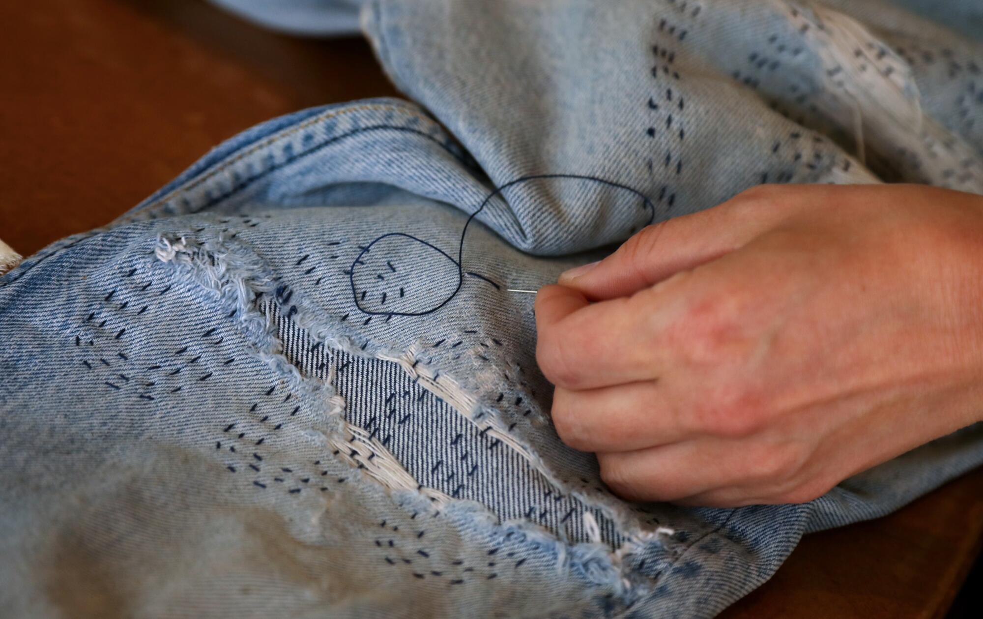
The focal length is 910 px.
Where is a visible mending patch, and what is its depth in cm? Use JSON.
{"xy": [362, 445], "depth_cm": 23.2}
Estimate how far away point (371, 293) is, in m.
0.250
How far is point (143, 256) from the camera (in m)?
0.242
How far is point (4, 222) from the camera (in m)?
0.291
